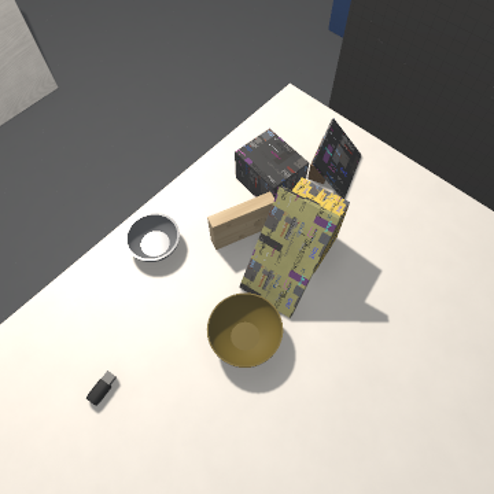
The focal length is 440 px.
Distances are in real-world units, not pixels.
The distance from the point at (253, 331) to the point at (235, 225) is 16.0 centimeters.
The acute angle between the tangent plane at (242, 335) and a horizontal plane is 0 degrees.
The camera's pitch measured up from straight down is 27 degrees.
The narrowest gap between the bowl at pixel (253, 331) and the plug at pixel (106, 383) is 13.7 centimeters.
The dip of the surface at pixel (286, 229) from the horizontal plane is 54 degrees.
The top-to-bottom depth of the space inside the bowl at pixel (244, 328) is 3.7 centimeters.
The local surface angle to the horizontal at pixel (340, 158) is 45 degrees.
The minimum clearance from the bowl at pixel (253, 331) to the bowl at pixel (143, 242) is 11.6 centimeters.
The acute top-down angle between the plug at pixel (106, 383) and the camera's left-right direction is 57 degrees.
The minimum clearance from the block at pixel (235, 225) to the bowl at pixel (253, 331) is 9.6 centimeters.
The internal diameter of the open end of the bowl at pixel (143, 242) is 7.9 centimeters.
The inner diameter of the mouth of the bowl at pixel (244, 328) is 10.2 centimeters.
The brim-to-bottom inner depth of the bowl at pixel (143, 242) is 2.5 centimeters.
